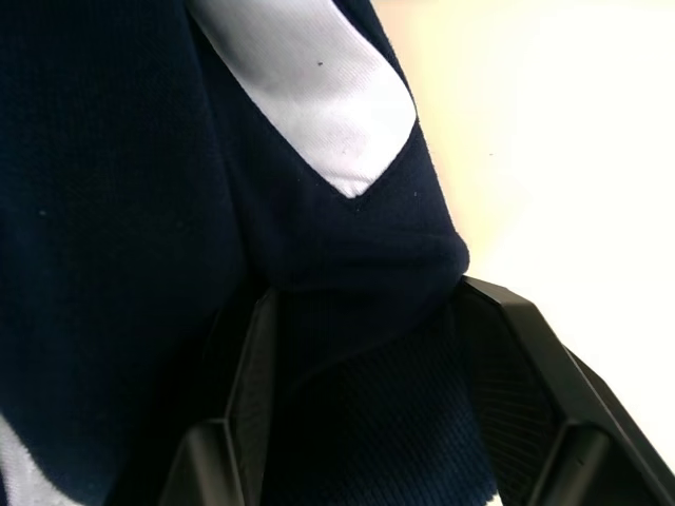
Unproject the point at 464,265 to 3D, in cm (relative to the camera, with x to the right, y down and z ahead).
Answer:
(2.9, 0.3, 9.1)

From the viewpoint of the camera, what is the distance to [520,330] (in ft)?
0.219

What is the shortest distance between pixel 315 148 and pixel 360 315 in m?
0.036

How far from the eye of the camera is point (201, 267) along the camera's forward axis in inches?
3.00

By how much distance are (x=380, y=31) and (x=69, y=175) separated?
6.1 centimetres

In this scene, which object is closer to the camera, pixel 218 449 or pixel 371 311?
pixel 218 449

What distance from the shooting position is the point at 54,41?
64 mm

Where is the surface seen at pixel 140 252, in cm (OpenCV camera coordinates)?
(-3.3, 0.0, 7.1)

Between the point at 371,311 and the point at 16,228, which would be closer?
the point at 16,228

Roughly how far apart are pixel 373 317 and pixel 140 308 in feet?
0.147

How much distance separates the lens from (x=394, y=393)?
0.276 ft

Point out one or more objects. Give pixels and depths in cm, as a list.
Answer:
- bunched ribbed hem (359, 348): 8.7 cm

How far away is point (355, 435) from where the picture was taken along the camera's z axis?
0.266 ft

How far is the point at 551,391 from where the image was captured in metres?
0.057

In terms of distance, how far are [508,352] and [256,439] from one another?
0.043m

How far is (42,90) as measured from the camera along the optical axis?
64 mm

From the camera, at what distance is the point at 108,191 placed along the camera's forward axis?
69 mm
